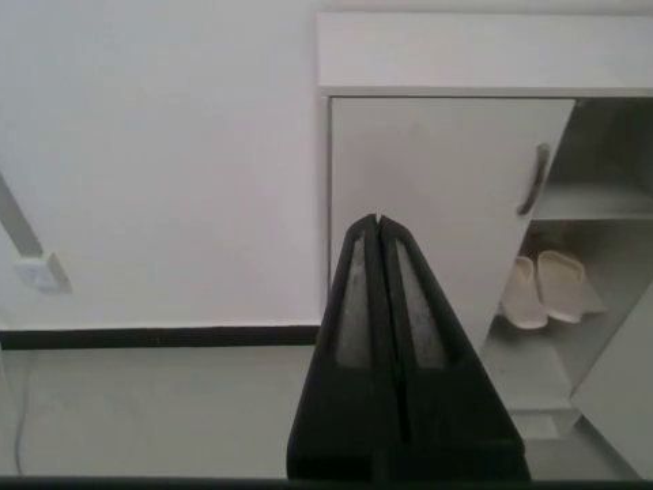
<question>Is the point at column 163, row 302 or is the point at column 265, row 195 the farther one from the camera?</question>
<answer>the point at column 163, row 302</answer>
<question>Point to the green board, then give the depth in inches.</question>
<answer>not visible</answer>
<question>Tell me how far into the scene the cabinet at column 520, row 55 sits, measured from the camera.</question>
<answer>16.5 in</answer>
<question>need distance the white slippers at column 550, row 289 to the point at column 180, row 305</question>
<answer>27.2 in</answer>
